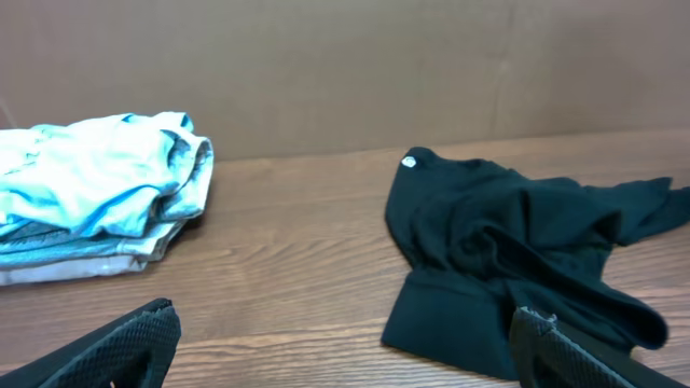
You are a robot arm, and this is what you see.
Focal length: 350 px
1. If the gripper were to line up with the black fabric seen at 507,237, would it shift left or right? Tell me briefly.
Right, as far as I can tell.
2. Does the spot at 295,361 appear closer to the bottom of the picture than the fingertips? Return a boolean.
True.
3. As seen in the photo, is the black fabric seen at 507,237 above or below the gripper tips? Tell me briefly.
The black fabric seen at 507,237 appears above the gripper tips in the photo.
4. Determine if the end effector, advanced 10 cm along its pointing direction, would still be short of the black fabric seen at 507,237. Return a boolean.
true
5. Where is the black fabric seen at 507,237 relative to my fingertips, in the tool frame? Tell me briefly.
Move 14.6 cm right, 10.2 cm down and 19.7 cm forward.
